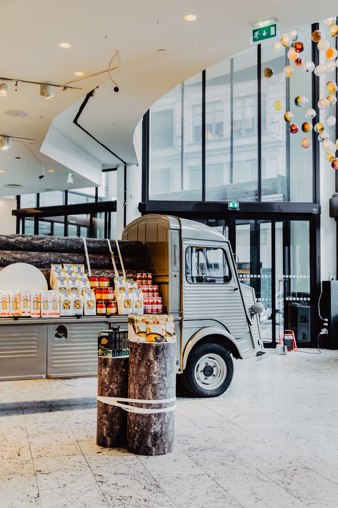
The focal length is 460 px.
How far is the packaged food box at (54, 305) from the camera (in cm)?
502.0
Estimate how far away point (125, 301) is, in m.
5.461
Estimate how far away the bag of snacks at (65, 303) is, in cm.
511.3
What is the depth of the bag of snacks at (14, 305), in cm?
489.1
